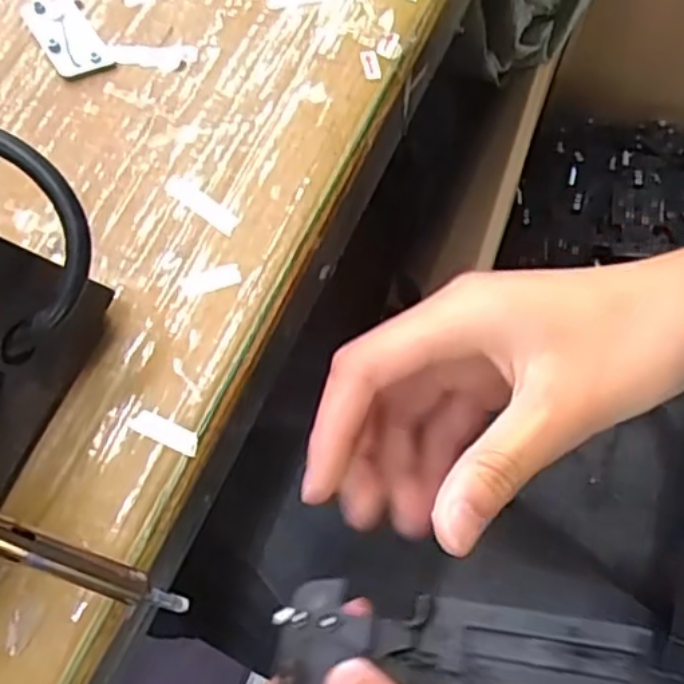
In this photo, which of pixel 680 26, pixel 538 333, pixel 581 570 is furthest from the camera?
pixel 680 26

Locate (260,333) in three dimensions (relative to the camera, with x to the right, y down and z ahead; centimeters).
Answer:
(-2.4, -0.2, 21.9)

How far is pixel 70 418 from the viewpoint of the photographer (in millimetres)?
206

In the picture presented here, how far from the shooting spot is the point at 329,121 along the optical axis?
23.5cm

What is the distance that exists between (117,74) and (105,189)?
42 millimetres

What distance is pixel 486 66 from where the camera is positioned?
2.280 ft

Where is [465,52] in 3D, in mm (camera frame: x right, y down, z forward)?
(114, -267, 684)

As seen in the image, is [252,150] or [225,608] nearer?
[252,150]

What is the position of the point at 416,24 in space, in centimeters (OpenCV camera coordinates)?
(2.5, -10.7, 24.9)

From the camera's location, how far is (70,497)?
0.198 meters

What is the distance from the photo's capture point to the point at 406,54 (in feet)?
0.809

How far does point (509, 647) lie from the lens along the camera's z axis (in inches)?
7.65

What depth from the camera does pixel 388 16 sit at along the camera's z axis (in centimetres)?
24.6

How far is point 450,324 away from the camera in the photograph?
0.213m

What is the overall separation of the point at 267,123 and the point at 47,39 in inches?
3.07

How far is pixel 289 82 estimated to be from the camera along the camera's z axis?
0.784 ft

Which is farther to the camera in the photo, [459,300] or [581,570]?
[581,570]

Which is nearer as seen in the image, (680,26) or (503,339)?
(503,339)

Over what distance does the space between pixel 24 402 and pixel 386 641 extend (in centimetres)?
11.1

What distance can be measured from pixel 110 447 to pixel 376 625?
8.5 cm

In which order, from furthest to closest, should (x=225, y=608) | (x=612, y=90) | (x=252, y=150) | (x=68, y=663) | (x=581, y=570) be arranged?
(x=612, y=90) > (x=225, y=608) > (x=581, y=570) > (x=252, y=150) > (x=68, y=663)

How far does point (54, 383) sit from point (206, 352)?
0.134ft

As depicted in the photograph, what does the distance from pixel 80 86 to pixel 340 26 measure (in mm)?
86
